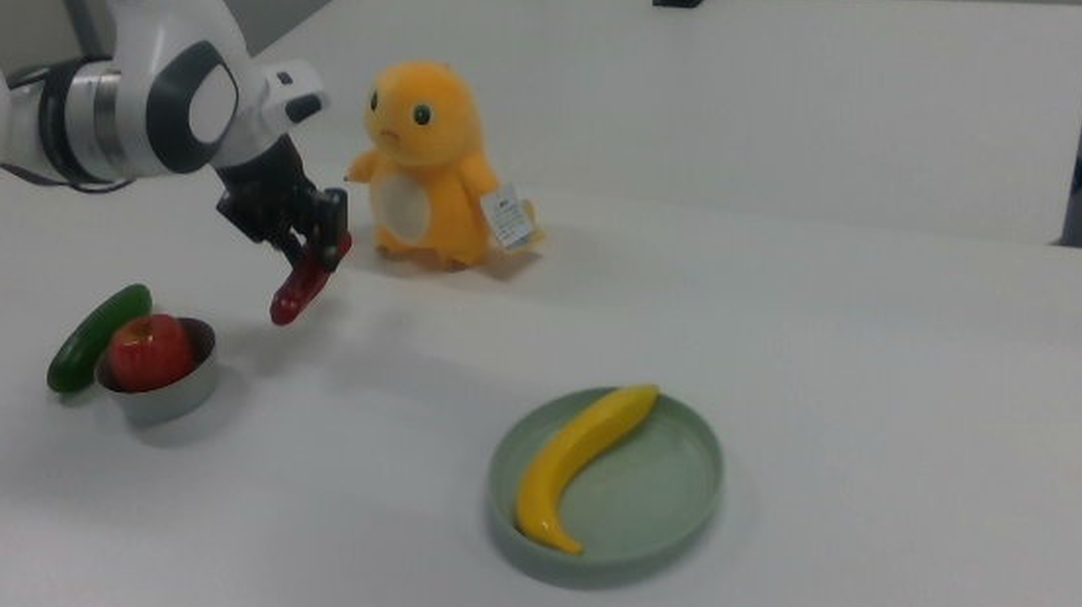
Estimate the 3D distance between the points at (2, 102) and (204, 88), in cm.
21.5
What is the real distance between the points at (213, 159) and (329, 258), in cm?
17.9
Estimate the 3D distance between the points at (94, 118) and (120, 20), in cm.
8.3
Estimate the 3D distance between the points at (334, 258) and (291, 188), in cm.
10.8
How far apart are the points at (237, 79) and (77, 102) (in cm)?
13.9
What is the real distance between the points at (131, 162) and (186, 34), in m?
0.11
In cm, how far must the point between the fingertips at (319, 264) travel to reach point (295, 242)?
3.2
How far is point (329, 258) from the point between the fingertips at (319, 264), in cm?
3.2
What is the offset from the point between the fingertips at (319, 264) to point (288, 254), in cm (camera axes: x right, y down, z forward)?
-2.9, -1.0, -1.7
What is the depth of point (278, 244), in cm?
118.0
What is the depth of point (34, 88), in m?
0.94
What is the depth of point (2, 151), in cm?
74.7
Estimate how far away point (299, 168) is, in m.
1.11
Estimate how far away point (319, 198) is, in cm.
111.5
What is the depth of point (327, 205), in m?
1.11
